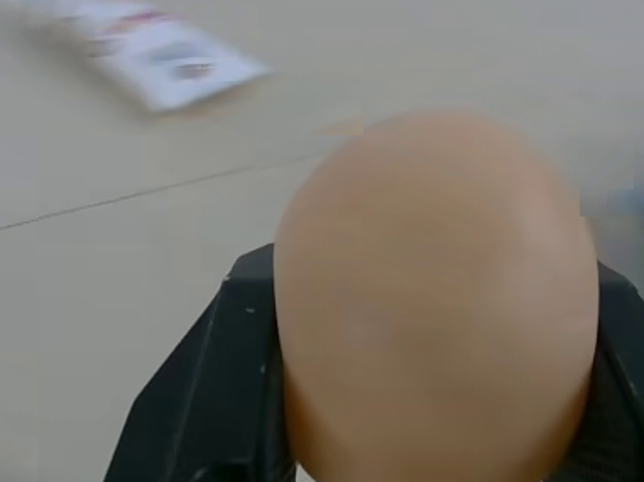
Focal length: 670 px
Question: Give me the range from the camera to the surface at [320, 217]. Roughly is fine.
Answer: roughly 7 cm

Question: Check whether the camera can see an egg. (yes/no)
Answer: yes

